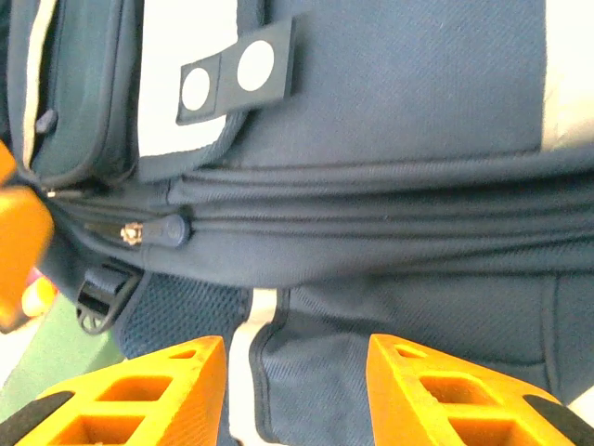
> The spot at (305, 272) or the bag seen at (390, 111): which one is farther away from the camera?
The spot at (305, 272) sits farther back.
